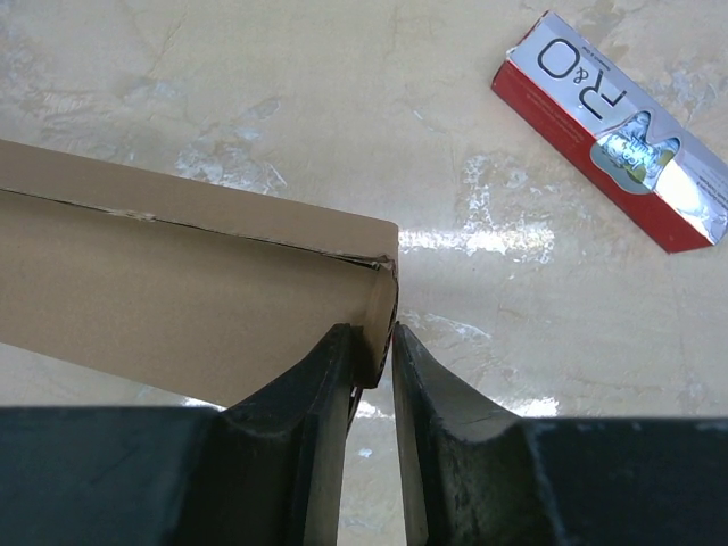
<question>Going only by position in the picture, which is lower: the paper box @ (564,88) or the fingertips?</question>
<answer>the fingertips</answer>
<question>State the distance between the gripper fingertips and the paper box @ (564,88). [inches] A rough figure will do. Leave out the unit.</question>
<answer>9</answer>
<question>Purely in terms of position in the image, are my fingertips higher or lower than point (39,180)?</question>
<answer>lower</answer>
